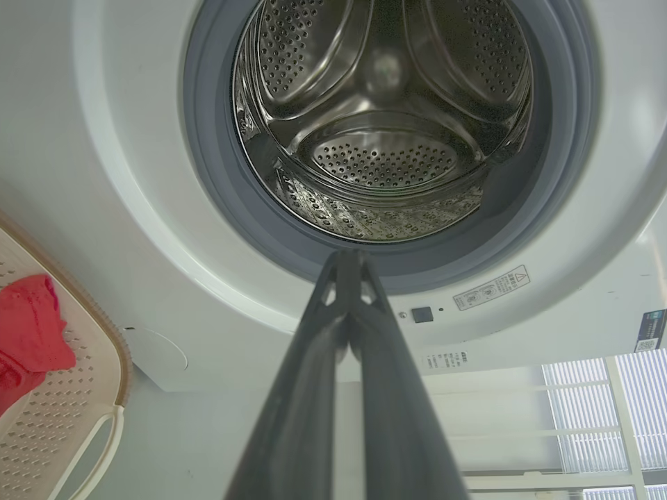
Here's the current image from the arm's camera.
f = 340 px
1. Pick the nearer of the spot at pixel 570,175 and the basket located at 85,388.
The spot at pixel 570,175.
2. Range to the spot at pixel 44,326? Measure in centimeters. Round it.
36cm.
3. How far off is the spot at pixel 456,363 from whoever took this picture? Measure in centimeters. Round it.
42cm.
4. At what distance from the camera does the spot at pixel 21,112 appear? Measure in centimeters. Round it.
31cm.
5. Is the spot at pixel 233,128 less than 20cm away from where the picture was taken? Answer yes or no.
No.
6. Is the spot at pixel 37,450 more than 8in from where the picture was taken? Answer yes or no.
Yes.
